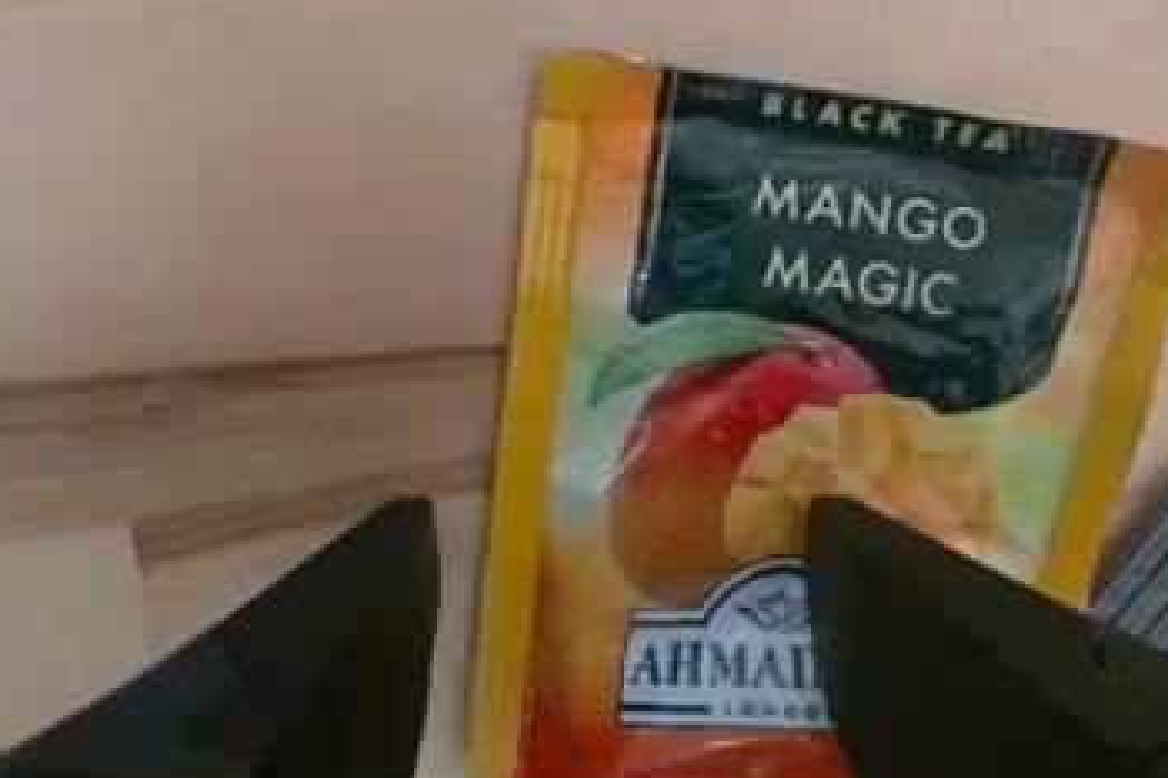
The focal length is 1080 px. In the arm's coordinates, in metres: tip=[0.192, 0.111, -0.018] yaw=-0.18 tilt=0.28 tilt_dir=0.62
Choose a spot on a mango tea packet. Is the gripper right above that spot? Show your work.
Mango tea packet: at (819, 422)
Where the gripper would land: (625, 552)
Error right in the picture: about 0.018 m
Error up in the picture: about 0.013 m
Picture right, in the arm's axes = (cos(yaw), sin(yaw)) = (cos(-0.18), sin(-0.18)) = (0.984, -0.179)
Picture up, in the arm's axes = (-sin(yaw), cos(yaw)) = (0.179, 0.984)
Move = error right * picture right + error up * picture up = 0.018 * (0.984, -0.179) + 0.013 * (0.179, 0.984) = (0.020, 0.010) m
New position = tip + move = (0.192, 0.111) + (0.020, 0.010) = (0.212, 0.121) m
Distance to move = sqrt(0.020^2 + 0.010^2) = 0.022 m
Lined up (within 0.02 m)? 0.022 >= 0.02, so no
